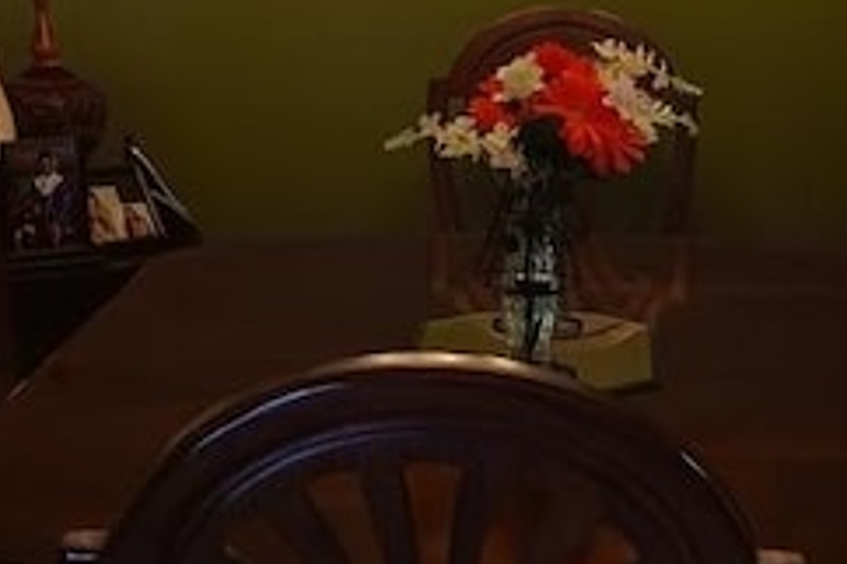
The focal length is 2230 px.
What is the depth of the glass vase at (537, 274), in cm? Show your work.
Opposite edges: (533, 183), (533, 367)
Actual span ≈ 20.1 cm
Apparent span = 367 − 183 = 184 px
Distance from the camera = focal length × actual span / apparent span = 2230 × 20.1 / 184 = 243.6 cm
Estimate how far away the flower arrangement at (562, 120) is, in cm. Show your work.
Opposite edges: (386, 143), (700, 120)
Actual span ≈ 32.7 cm
Apparent span = √((700 − 386)² + (143 − 120)²) = 315 px
Distance from the camera = focal length × actual span / apparent span = 2230 × 32.7 / 315 = 231.5 cm
